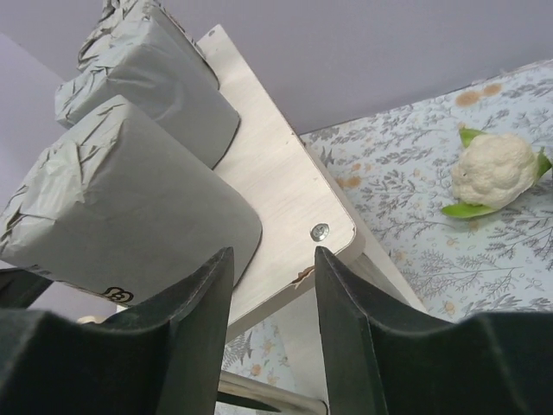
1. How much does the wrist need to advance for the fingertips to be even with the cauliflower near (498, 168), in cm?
24.5 cm
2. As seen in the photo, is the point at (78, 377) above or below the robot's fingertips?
below
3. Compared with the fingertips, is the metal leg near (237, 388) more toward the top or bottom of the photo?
bottom
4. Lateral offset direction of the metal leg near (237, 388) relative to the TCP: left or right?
left
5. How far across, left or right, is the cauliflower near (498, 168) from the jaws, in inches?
11.4 in right
